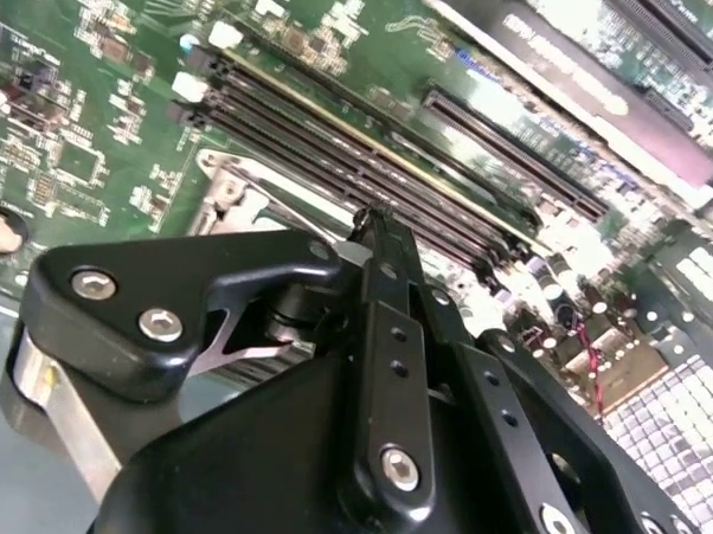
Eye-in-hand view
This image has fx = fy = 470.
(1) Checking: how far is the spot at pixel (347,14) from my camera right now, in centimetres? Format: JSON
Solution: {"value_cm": 16.0}
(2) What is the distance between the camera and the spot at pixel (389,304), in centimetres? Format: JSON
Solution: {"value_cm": 10.6}
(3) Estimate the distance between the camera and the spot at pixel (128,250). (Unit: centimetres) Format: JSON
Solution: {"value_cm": 8.5}
